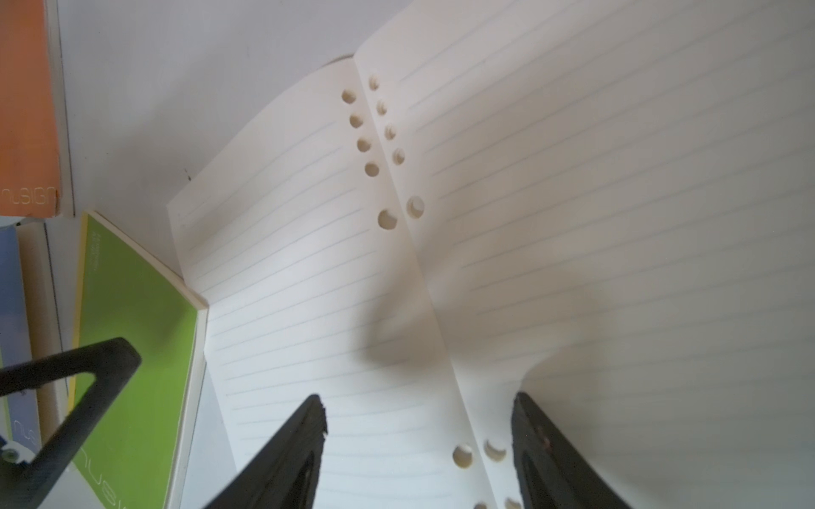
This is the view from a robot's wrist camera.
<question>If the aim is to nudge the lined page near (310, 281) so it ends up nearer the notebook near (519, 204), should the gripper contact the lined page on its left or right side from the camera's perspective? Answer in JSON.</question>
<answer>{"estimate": "left"}</answer>
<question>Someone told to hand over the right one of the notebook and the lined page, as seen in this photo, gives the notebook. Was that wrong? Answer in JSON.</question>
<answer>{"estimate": "no"}</answer>
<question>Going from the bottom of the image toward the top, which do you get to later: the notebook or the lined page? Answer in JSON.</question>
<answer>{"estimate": "the notebook"}</answer>
